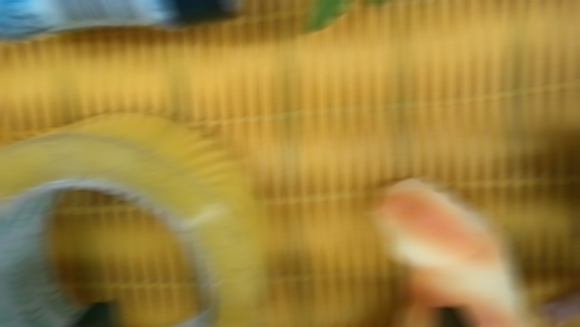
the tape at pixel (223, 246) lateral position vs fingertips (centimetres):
left: 2
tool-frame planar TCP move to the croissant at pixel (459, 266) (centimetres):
right: 6 and up: 1
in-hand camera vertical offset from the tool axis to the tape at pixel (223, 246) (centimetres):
up: 2
